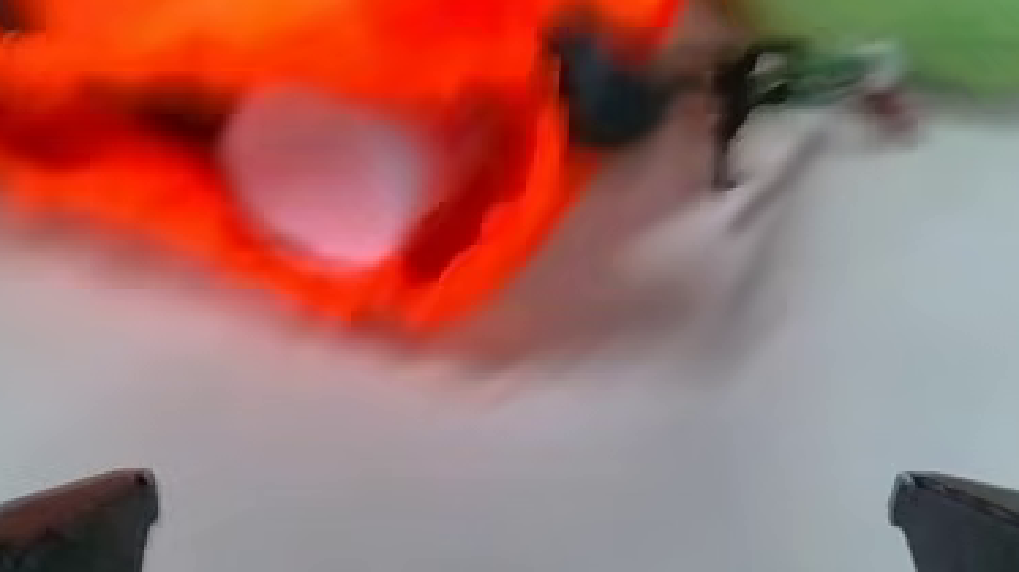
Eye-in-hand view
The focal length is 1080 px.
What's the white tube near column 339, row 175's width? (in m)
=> 0.022m
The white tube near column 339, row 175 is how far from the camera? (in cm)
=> 15.1cm
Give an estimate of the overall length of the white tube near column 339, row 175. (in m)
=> 0.031m
